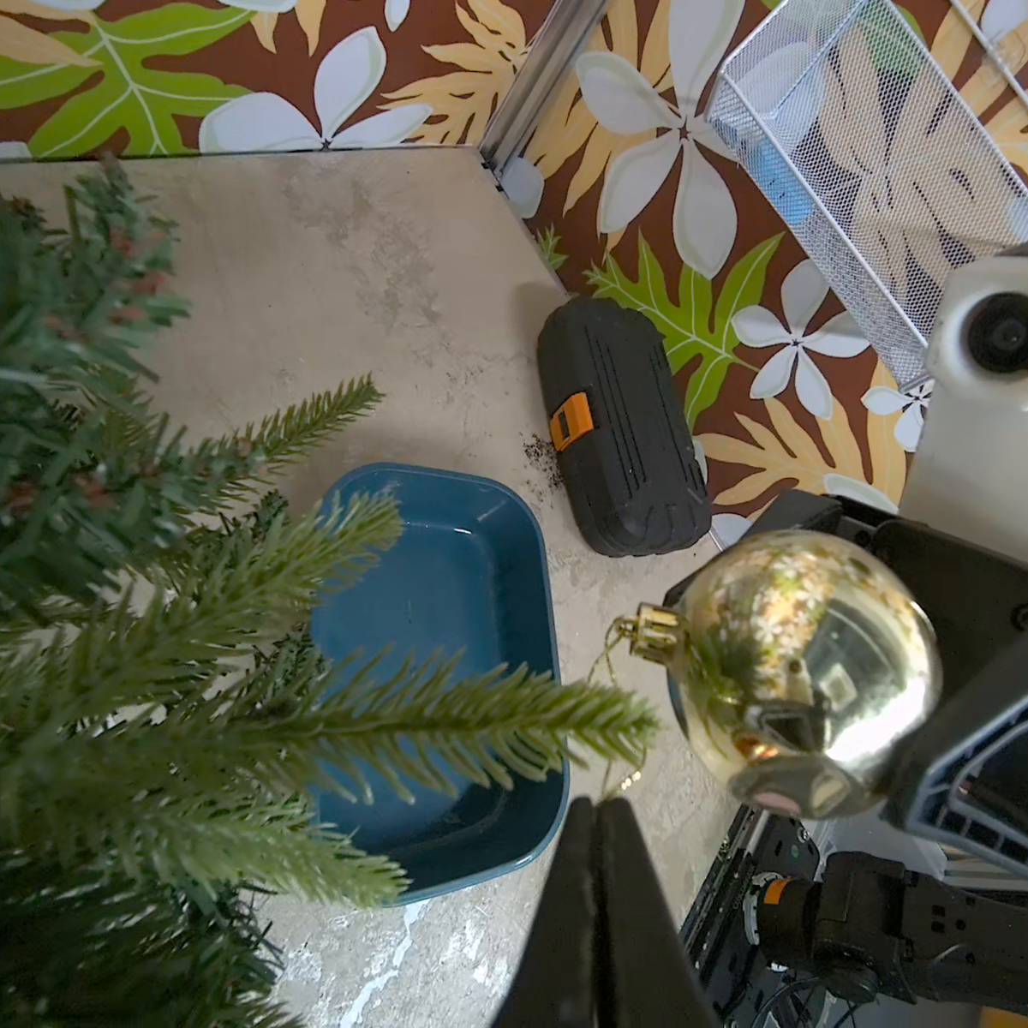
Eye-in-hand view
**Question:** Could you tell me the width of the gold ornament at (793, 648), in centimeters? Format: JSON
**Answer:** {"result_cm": 5.3}

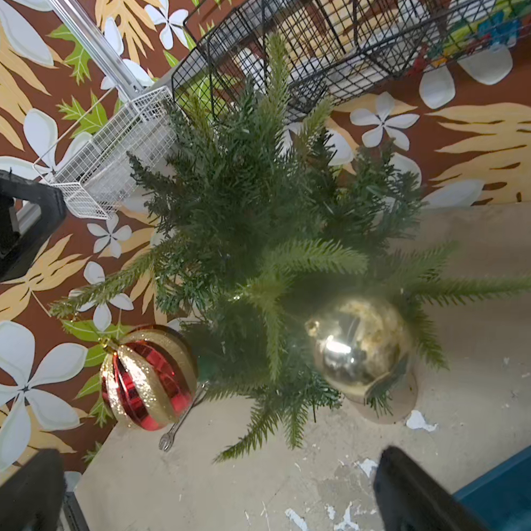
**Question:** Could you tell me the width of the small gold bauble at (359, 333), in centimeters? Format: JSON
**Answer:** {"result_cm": 7.1}

